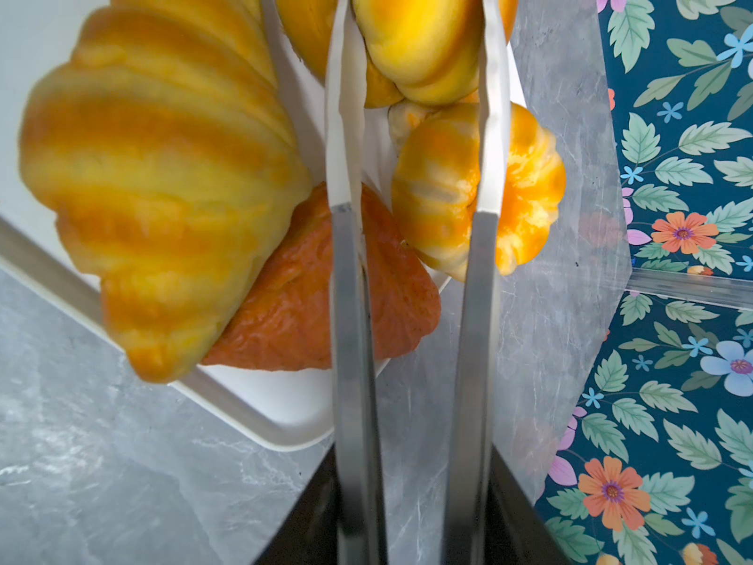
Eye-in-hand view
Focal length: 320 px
Operator: Counting pixel columns from the left edge, does the croissant come before the middle column?
Robot: Yes
Operator: To keep the croissant from colliding with the orange-brown triangle, which sideways direction in the image should it not be moved, left or right?
Robot: Right
Operator: If the gripper swept sideways toward the orange-brown triangle, which of its sides, right or left, would the gripper reach last, as seen from the camera?
Robot: Left
